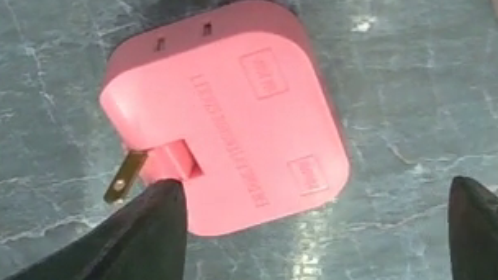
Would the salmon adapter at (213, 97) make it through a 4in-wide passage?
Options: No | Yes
Yes
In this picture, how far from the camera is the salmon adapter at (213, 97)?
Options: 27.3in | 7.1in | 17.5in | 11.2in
7.1in
